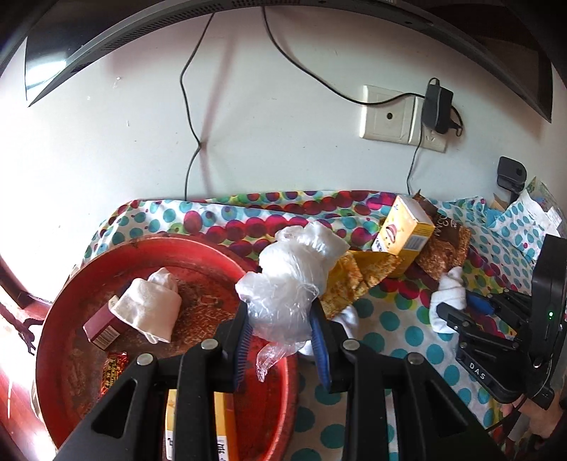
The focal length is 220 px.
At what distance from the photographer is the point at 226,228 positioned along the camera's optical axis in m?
0.31

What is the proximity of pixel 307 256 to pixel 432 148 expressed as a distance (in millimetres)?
346

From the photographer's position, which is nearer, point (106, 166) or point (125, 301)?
point (125, 301)

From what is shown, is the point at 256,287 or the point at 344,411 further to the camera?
the point at 344,411

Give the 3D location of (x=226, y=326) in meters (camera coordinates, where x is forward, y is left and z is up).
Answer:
(0.092, 0.024, -0.037)

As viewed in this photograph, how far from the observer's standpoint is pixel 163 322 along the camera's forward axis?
0.583 ft

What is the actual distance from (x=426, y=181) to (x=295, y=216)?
27.4cm

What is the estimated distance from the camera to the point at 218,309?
0.22 meters

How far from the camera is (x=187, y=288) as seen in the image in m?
0.24

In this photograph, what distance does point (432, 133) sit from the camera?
0.26m

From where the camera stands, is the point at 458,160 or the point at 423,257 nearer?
the point at 423,257

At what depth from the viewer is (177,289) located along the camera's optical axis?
21.0cm

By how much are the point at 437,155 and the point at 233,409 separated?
46.8 centimetres

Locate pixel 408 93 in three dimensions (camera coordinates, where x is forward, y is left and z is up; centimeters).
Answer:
(22.2, -19.2, 22.5)

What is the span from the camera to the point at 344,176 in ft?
1.10

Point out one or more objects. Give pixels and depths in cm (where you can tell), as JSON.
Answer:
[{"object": "small maroon box", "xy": [101, 328], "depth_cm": 16.2}, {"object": "red basin", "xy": [71, 294]}, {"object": "folded white cloth", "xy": [149, 309], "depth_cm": 17.5}, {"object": "crumpled plastic bag", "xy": [291, 280], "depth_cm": 11.0}]

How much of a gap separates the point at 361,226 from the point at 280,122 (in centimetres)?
19.0

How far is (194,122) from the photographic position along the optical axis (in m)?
0.27
